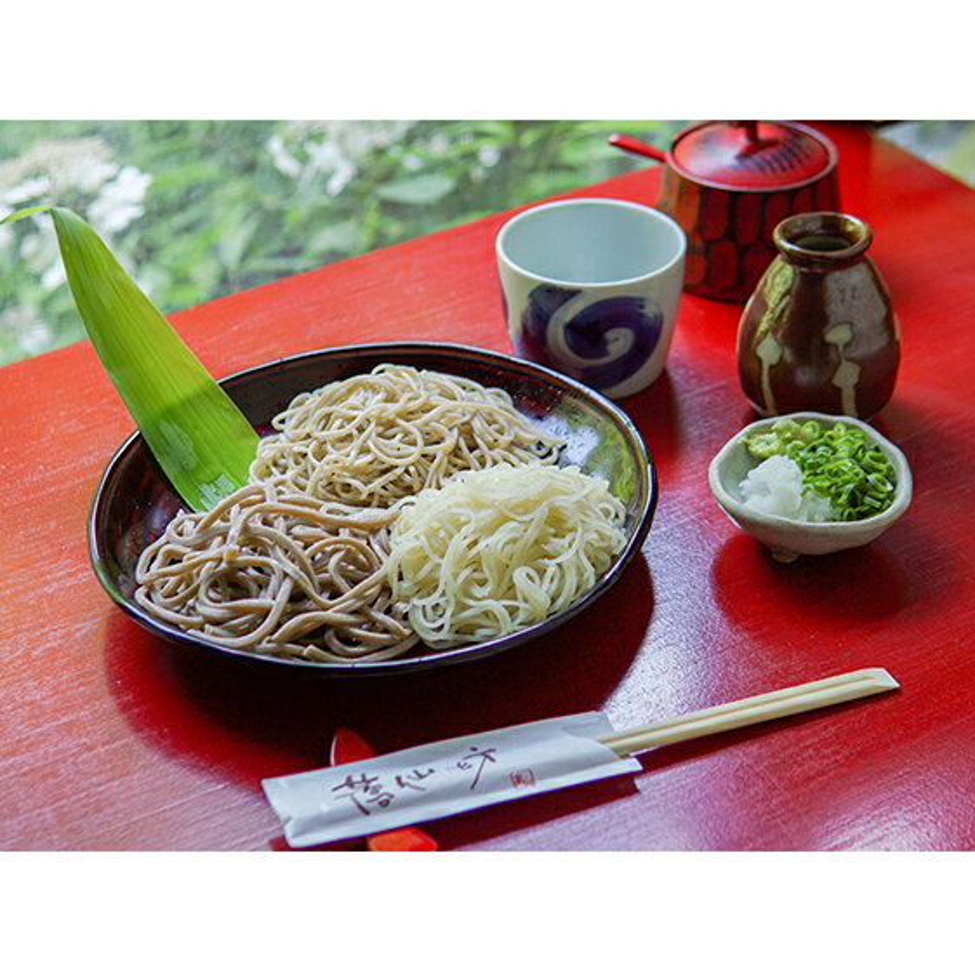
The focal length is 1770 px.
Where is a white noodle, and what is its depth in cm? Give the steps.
Location: (501, 550)
Endpoints: (393, 590), (623, 506)
Size in the image = sqrt((623 - 393)^2 + (590 - 506)^2) = 245 px
Real size: about 9.2 cm
Depth = focal length * real size / size in the image = 1770 * 9.2 / 245 = 66.5 cm
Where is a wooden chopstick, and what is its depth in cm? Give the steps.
Location: (751, 709)
Endpoints: (605, 744), (890, 678)
Size in the image = sqrt((890 - 605)^2 + (744 - 678)^2) = 293 px
Real size: about 10.5 cm
Depth = focal length * real size / size in the image = 1770 * 10.5 / 293 = 63.4 cm
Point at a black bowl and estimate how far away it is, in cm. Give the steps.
Location: (282, 379)
Endpoints: (89, 520), (642, 442)
Size in the image = sqrt((642 - 89)^2 + (520 - 442)^2) = 558 px
Real size: about 23.2 cm
Depth = focal length * real size / size in the image = 1770 * 23.2 / 558 = 73.6 cm
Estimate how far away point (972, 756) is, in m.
0.621
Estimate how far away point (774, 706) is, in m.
0.637
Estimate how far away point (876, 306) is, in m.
0.741
